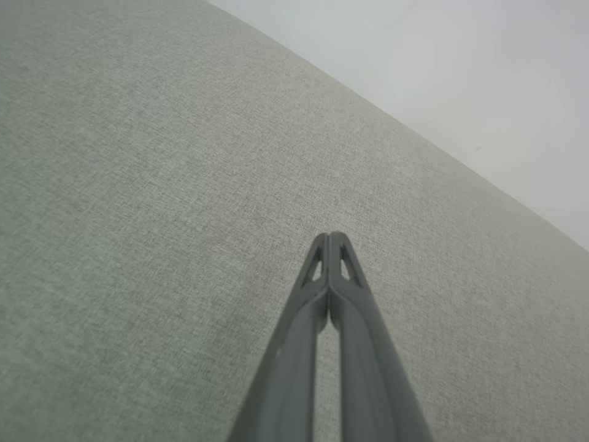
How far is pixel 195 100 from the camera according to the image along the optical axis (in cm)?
24.1

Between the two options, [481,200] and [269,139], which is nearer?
[269,139]

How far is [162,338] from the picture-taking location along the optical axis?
0.448 ft

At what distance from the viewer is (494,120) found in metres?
0.557

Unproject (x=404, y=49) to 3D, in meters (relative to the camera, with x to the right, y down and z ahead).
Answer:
(0.205, -0.320, 0.541)

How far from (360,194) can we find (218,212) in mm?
117

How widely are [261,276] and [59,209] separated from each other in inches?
4.09

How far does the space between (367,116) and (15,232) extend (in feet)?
1.133

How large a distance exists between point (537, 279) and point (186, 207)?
0.343 metres

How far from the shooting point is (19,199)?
0.486 feet

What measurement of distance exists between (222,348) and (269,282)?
0.042m

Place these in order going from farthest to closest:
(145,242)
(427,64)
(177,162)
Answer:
(427,64), (177,162), (145,242)

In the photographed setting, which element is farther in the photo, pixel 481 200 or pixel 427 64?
pixel 427 64

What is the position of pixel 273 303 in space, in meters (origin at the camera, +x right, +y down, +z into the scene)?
(-0.011, 0.045, 0.163)

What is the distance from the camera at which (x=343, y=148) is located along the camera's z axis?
279 mm

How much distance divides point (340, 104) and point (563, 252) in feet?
1.242

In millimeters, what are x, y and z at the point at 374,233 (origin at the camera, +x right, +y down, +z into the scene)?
(61, 9, 222)

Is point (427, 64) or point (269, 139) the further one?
point (427, 64)

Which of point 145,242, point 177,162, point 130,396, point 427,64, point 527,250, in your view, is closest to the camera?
point 130,396

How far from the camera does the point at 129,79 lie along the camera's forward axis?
23.0 centimetres

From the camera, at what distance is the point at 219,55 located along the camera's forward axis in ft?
1.013

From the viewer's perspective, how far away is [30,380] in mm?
113

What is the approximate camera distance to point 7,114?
173mm
